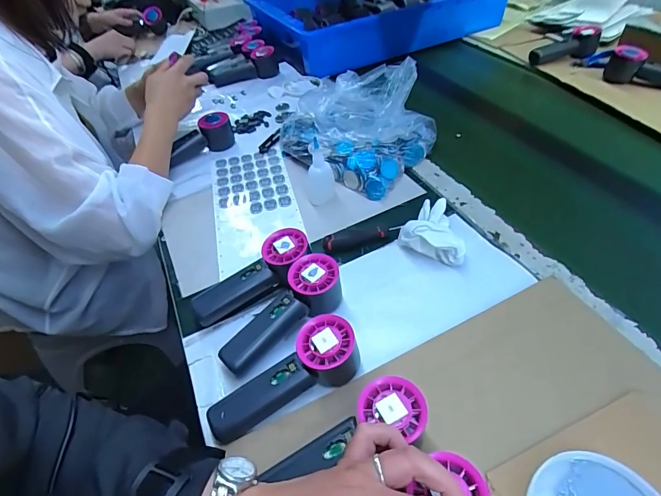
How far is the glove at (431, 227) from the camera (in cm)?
50.7
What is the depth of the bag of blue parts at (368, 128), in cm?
65.5
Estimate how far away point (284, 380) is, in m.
0.357
